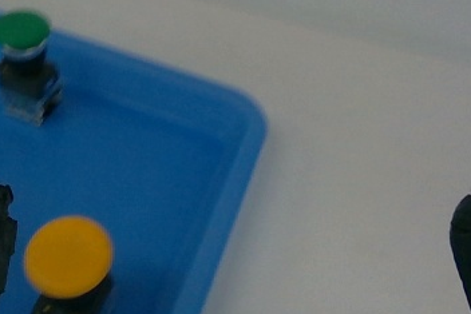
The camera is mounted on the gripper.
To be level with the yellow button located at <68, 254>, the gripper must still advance 9.4 cm.
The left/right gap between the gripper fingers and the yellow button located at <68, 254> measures 6.2 cm left.
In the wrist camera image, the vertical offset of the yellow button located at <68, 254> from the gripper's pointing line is 11.0 cm down.
